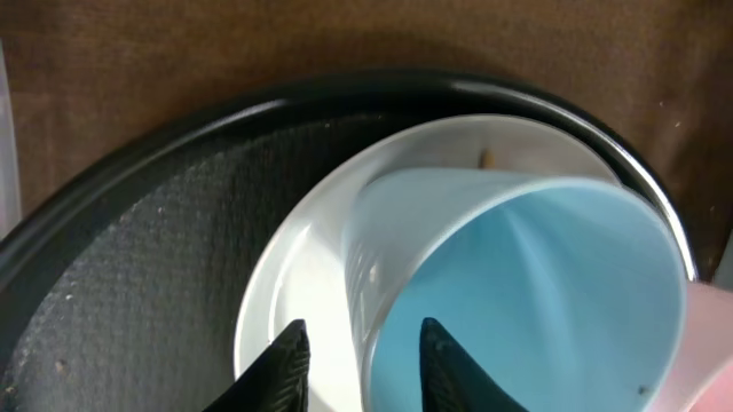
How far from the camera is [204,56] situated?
13.2cm

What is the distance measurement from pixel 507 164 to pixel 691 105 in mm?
121

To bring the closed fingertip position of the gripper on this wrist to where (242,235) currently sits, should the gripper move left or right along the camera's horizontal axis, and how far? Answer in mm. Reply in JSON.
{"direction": "left", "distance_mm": 49}

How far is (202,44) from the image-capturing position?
0.431ft

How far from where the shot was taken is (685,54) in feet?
0.60

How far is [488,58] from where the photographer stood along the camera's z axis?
0.16 m

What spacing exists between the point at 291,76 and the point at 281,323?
100 millimetres

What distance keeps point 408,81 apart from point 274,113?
4.9 centimetres

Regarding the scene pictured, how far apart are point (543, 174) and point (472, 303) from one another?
0.216 ft

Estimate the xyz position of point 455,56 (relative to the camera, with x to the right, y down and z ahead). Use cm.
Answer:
(3.7, -6.3, 15.5)

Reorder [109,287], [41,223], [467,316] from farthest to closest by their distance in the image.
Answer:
[467,316]
[109,287]
[41,223]

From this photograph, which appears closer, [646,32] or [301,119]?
[301,119]

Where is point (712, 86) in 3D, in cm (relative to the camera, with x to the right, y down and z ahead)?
(18.2, -6.3, 19.4)

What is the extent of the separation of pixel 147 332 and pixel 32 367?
0.139 feet

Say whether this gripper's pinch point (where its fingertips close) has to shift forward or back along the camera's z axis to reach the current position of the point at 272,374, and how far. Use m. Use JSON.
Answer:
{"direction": "back", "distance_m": 0.030}

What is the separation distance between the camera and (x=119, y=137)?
0.433ft

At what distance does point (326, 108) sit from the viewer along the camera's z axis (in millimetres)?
135

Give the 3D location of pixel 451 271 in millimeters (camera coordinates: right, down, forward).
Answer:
(39, 30, 173)

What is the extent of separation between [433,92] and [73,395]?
0.19 meters

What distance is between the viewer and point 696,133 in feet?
0.65

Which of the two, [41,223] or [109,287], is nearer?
[41,223]

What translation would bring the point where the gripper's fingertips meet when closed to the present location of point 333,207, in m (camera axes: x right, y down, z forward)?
(-0.012, -0.033, 0.054)

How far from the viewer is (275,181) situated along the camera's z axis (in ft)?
0.48

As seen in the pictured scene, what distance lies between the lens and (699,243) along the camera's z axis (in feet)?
0.72

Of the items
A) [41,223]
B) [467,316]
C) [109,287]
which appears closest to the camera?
[41,223]

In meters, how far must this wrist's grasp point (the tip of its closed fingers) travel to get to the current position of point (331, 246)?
0.06

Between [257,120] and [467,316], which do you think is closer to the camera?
[257,120]
